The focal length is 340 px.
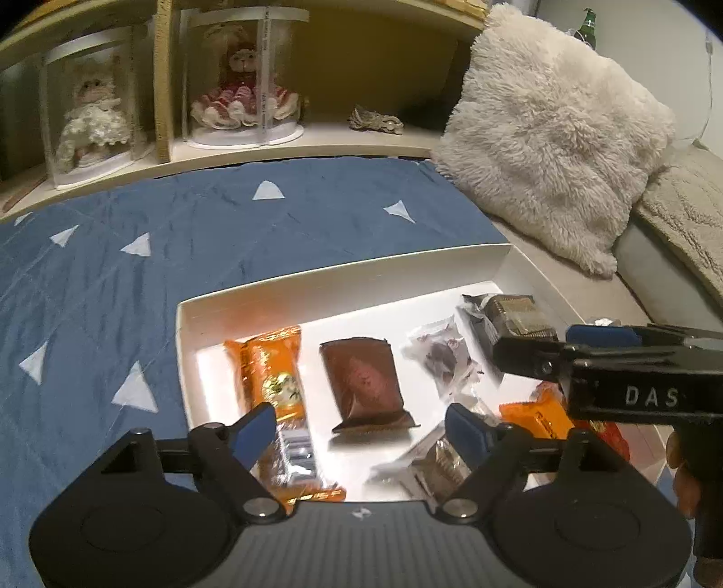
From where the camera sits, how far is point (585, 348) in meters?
0.111

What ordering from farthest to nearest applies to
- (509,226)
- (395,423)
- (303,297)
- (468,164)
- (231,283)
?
(509,226) > (468,164) > (231,283) > (303,297) > (395,423)

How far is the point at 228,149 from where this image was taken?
398 mm

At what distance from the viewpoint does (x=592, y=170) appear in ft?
1.176

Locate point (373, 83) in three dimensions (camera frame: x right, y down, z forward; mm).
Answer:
(27, -549, 607)

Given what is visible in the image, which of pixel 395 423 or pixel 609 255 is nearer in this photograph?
pixel 395 423

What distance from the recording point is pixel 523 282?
12.53 inches

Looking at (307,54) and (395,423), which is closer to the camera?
(395,423)

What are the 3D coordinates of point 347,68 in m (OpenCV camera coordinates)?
(-0.029, -0.555, 0.560)

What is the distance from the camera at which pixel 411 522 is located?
0.057 m

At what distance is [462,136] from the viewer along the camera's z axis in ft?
1.384

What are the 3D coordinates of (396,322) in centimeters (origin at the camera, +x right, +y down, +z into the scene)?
(3.0, -0.6, 28.5)

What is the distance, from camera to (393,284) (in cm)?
28.4

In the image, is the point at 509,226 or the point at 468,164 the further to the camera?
the point at 509,226

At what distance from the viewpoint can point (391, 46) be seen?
21.53 inches

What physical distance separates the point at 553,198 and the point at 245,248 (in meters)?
0.407

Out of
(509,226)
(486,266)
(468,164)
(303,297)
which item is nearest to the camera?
(303,297)

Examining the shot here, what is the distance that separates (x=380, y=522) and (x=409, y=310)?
0.248 metres

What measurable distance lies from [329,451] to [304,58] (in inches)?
27.43

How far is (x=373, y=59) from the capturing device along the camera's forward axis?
0.561m

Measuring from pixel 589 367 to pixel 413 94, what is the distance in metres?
0.807

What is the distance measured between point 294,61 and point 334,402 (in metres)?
0.657

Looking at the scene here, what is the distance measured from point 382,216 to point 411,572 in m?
0.365
